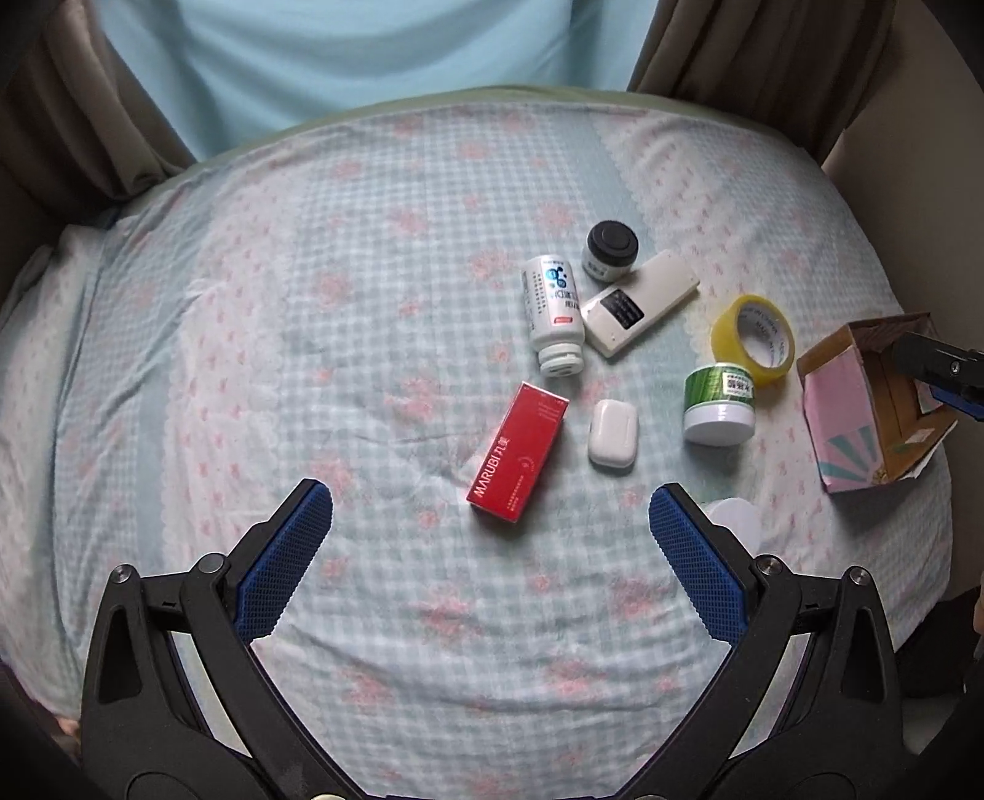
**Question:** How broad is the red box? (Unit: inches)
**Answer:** roughly 1.7 inches

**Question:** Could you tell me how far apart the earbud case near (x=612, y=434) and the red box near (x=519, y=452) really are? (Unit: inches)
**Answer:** Roughly 3.4 inches.

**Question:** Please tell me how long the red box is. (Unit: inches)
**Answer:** Roughly 4.1 inches.

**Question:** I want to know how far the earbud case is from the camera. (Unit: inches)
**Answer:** About 12.1 inches from the camera.

